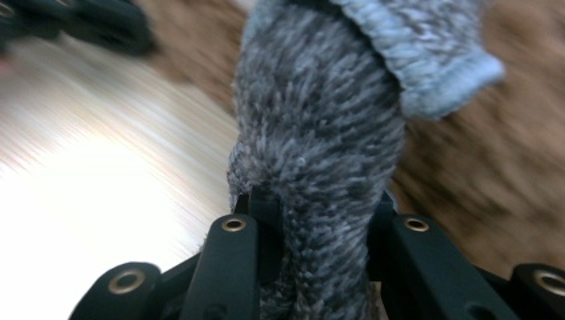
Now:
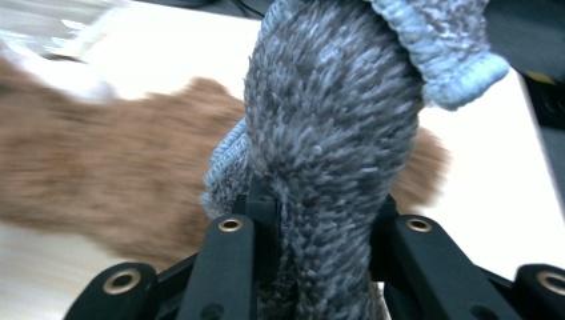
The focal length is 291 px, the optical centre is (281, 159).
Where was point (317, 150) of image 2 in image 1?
moved
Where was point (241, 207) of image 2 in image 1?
on the gripper
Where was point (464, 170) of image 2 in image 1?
out of view
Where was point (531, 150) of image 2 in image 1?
out of view
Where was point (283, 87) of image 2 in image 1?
moved
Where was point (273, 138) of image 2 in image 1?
moved
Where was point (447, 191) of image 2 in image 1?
out of view
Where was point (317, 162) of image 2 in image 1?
moved
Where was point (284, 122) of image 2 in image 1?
moved
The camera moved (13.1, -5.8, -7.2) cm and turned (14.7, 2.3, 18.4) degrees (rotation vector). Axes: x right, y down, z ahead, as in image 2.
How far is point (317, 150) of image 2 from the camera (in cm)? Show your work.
In image 1: it moved, so can't triangulate
Estimated depth ~ 6.5 cm
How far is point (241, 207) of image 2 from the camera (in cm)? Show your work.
In image 1: it moves with the camera, so can't triangulate
Estimated depth ~ 8.5 cm
